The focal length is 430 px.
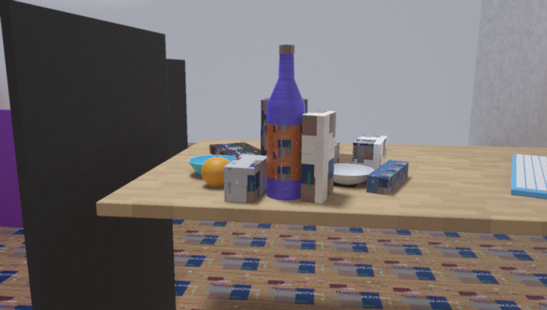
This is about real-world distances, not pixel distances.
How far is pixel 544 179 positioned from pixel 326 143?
1.763ft

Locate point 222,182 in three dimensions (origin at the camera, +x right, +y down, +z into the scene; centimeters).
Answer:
(-11.0, 5.9, 93.6)

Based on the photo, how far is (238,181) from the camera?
33.07 inches

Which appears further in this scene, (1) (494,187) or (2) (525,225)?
(1) (494,187)

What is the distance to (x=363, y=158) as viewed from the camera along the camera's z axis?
3.566 ft

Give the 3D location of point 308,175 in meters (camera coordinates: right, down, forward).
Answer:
(0.067, 0.041, 0.842)

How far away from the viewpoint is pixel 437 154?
1.352 m

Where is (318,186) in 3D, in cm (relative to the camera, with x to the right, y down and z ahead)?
(8.6, 6.0, 83.8)

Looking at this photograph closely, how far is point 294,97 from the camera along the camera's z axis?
83.4cm

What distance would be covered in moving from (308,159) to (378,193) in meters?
0.184

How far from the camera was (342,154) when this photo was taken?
4.375ft

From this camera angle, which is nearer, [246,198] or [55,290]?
[246,198]

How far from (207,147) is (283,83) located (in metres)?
0.649

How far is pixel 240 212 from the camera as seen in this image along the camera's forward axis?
0.816m

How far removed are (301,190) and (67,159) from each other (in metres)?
0.531

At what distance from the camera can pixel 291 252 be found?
235.6cm

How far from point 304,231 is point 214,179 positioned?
1.815 metres

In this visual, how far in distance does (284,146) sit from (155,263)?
900mm

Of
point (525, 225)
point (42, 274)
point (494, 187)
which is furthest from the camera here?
point (494, 187)

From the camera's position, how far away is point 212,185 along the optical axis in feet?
3.088

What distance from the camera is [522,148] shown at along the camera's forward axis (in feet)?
4.769

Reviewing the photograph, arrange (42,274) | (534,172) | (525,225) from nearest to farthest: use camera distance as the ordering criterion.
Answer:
(525,225) → (42,274) → (534,172)

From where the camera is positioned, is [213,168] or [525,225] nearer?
[525,225]
